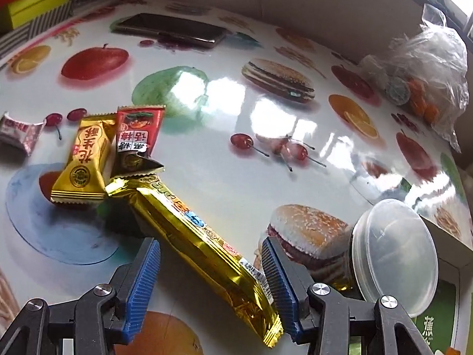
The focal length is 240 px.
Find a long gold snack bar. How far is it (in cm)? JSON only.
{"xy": [243, 287], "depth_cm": 11.1}
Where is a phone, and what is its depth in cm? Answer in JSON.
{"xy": [154, 25], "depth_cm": 30.2}
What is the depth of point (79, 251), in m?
0.130
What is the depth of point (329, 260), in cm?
13.0
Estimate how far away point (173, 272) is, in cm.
13.3
